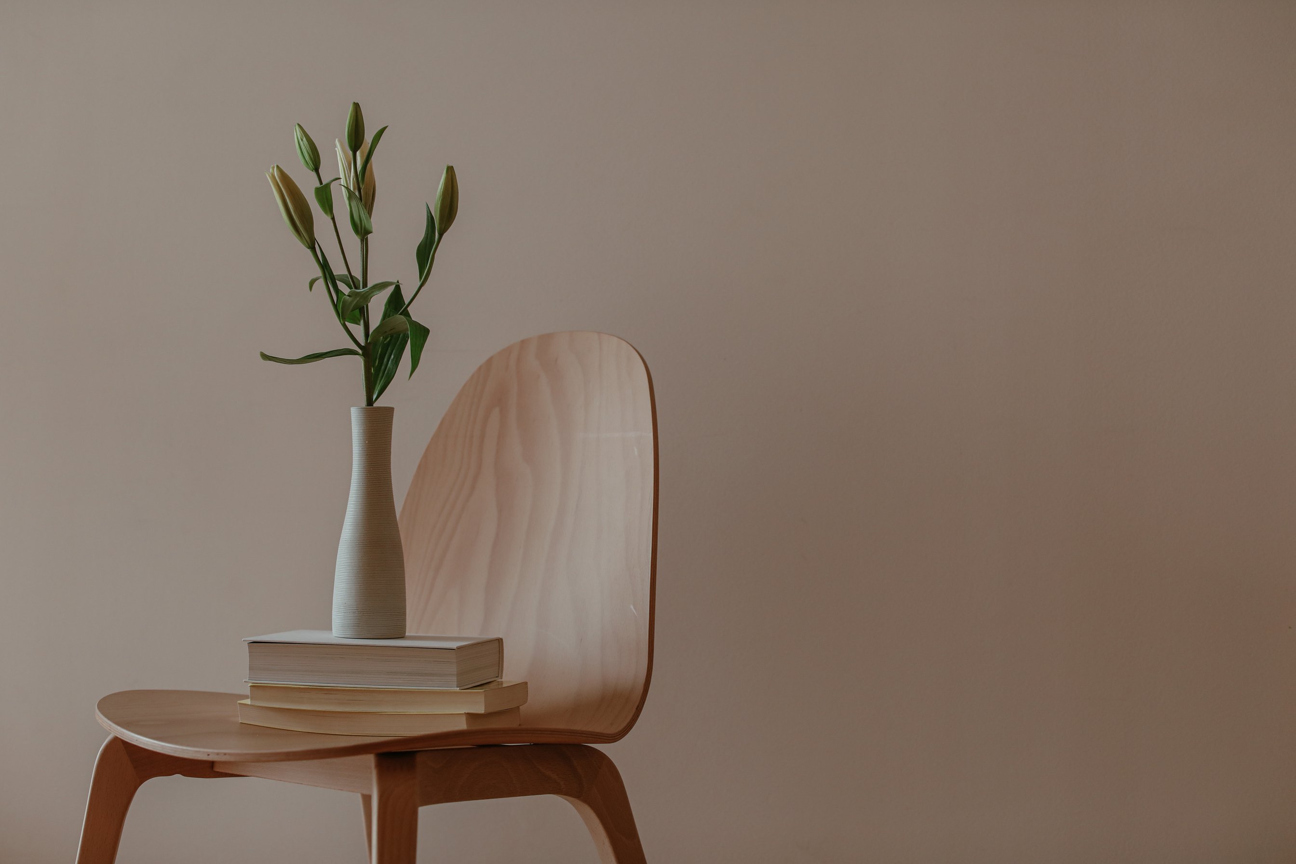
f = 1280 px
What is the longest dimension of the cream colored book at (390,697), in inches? 9.7 in
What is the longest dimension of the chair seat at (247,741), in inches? 17.2 in
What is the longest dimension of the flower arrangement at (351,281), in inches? 11.3 in
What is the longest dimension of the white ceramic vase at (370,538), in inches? 8.5 in
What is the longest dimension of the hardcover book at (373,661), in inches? 8.9 in
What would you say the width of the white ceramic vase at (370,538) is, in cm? 5.6 cm
